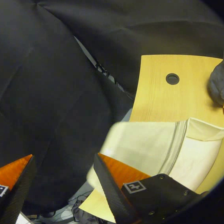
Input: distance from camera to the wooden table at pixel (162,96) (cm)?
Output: The depth is 46.7 centimeters.
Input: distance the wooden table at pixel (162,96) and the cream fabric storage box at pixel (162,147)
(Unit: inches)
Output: roughly 8.2 inches
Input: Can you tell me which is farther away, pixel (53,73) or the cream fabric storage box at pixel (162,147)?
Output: Pixel (53,73) is deeper.
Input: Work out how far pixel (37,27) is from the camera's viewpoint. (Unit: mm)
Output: Somewhere near 384 millimeters.
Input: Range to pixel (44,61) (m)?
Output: Approximately 0.472 meters.
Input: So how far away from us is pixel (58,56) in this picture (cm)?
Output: It's 51.8 centimeters away.
